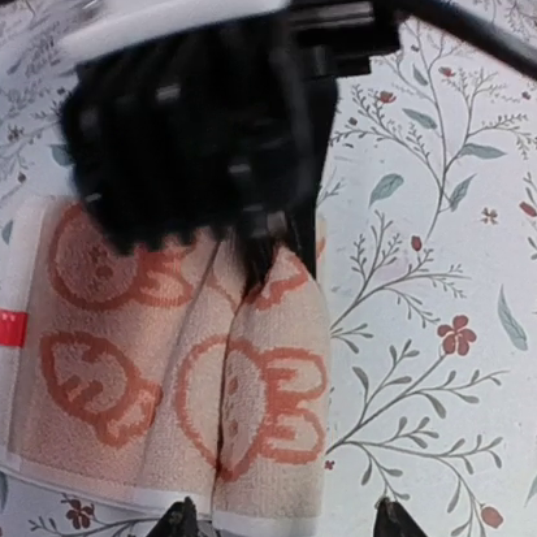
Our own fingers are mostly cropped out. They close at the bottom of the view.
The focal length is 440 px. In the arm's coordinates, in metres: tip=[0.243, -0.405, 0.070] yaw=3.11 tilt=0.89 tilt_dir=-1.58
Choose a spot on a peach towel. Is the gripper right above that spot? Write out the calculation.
Peach towel: at (157, 388)
Spot straight below the gripper: (291, 516)
Gap right in the picture ~ -0.051 m
Gap up in the picture ~ 0.046 m
Picture right, in the arm's axes = (cos(yaw), sin(yaw)) = (cos(3.11), sin(3.11)) = (-1.000, 0.032)
Picture up, in the arm's axes = (-sin(yaw), cos(yaw)) = (-0.032, -1.000)
Move = gap right * picture right + gap up * picture up = -0.051 * (-1.000, 0.032) + 0.046 * (-0.032, -1.000) = (0.050, -0.048) m
New position = tip + move = (0.243, -0.405) + (0.050, -0.048) = (0.293, -0.453) m
Distance to move = sqrt(0.050**2 + (-0.048)**2) = 0.069 m
Lined up (within 0.02 m)? 0.069 >= 0.02, so no
